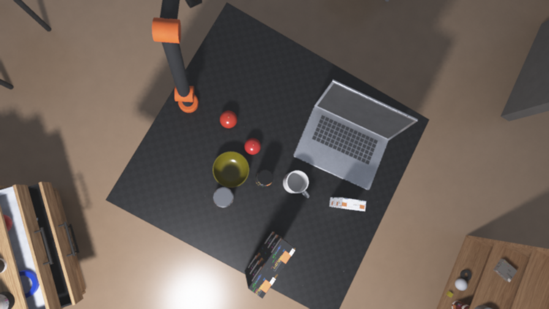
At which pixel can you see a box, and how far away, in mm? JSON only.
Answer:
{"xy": [347, 203], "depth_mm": 1333}

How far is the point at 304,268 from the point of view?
145.6cm

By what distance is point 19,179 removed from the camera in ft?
6.35

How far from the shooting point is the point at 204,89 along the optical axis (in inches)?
58.43

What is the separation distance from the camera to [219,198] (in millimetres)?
1336

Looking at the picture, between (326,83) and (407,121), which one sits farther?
(326,83)

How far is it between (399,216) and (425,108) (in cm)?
69.3

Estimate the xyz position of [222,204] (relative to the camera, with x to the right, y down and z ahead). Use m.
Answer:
(-0.190, 0.183, 1.335)

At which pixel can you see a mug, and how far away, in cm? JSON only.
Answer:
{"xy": [296, 183], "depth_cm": 148.5}

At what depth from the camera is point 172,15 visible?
93.4 cm

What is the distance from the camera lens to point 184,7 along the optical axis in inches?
84.66

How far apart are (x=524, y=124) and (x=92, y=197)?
104.63 inches

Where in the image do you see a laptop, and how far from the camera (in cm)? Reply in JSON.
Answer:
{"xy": [349, 133], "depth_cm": 152.7}

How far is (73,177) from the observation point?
1.97 m

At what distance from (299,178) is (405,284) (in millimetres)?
1143

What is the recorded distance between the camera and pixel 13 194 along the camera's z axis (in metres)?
1.53

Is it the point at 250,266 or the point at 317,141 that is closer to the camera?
the point at 250,266

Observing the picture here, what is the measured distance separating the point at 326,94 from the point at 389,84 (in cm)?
100.8

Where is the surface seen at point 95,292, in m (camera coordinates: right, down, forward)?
(-0.944, 0.730, 1.922)

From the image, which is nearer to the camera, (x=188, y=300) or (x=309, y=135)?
(x=309, y=135)
